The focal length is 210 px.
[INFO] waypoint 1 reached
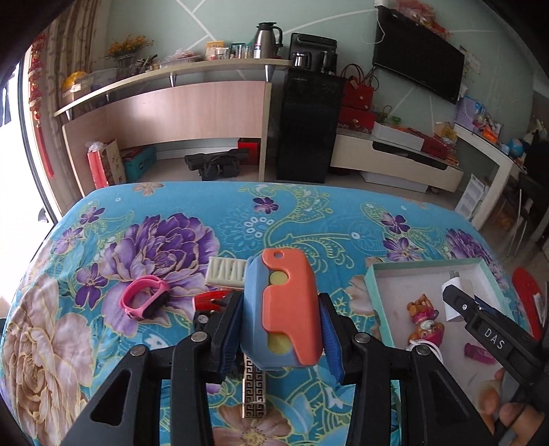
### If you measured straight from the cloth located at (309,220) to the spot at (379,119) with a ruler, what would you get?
60.2 inches or so.

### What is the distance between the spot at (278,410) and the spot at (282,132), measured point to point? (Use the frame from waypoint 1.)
My estimate is 48.6 inches.

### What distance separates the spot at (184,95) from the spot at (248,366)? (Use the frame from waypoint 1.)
Estimated: 57.0 inches.

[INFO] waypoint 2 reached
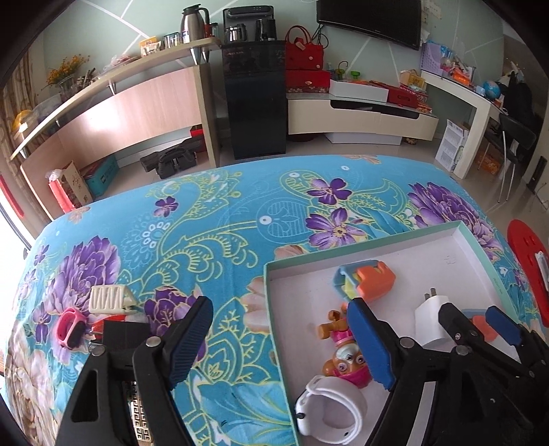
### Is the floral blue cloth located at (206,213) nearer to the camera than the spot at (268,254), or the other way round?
The closer one is the spot at (268,254).

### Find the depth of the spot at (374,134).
I'd say 50.2 inches.

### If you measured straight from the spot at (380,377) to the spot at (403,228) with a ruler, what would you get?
roughly 9.6 inches

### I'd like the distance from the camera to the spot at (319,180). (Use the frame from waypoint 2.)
The camera is 12.3 inches from the spot at (319,180).

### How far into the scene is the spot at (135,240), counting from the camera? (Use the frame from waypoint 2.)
Approximately 9.9 inches.

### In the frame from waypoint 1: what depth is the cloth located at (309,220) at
Its depth is about 13.4 inches.

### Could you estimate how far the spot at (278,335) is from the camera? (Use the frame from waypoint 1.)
I'd say 3.7 inches.

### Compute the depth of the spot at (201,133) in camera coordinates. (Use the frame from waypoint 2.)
Maybe 46.1 inches.

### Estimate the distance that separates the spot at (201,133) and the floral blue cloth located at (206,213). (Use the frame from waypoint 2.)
Estimated: 46.6 inches.

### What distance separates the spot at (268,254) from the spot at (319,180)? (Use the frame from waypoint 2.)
Approximately 6.0 inches.

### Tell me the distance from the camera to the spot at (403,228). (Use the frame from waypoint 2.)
Somewhere near 10.1 inches.

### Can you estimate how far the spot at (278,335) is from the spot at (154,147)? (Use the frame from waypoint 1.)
Just about 70.9 inches.

